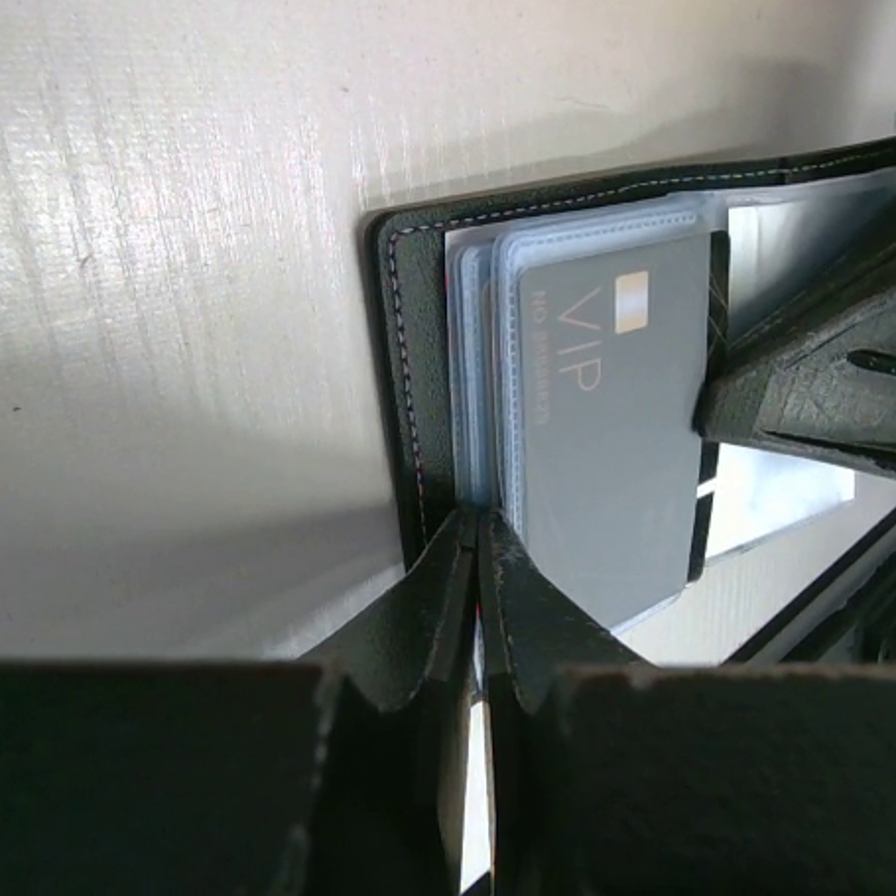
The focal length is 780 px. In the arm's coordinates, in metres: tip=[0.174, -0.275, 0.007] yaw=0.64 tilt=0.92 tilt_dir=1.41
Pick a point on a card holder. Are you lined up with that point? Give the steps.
Card holder: at (408, 235)
Going straight down, the gripper lands at: (471, 524)
Gap right in the picture ~ -0.017 m
Gap up in the picture ~ 0.055 m
Picture right, in the arm's axes = (cos(yaw), sin(yaw)) = (cos(0.64), sin(0.64)) = (0.802, 0.597)
Picture up, in the arm's axes = (-sin(yaw), cos(yaw)) = (-0.597, 0.802)
Move = gap right * picture right + gap up * picture up = -0.017 * (0.802, 0.597) + 0.055 * (-0.597, 0.802) = (-0.046, 0.034) m
Target = tip + move = (0.174, -0.275) + (-0.046, 0.034) = (0.128, -0.241) m
Length of the move = sqrt((-0.046)**2 + 0.034**2) = 0.057 m
Lined up (within 0.02 m)? 0.057 >= 0.02, so no
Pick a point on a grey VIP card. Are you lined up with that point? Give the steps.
Grey VIP card: at (615, 323)
Going straight down, the gripper lands at: (471, 524)
Gap right in the picture ~ 0.022 m
Gap up in the picture ~ 0.038 m
Picture right, in the arm's axes = (cos(yaw), sin(yaw)) = (cos(0.64), sin(0.64)) = (0.802, 0.597)
Picture up, in the arm's axes = (-sin(yaw), cos(yaw)) = (-0.597, 0.802)
Move = gap right * picture right + gap up * picture up = 0.022 * (0.802, 0.597) + 0.038 * (-0.597, 0.802) = (-0.005, 0.044) m
Target = tip + move = (0.174, -0.275) + (-0.005, 0.044) = (0.169, -0.231) m
Length of the move = sqrt((-0.005)**2 + 0.044**2) = 0.044 m
Lined up (within 0.02 m)? 0.044 >= 0.02, so no
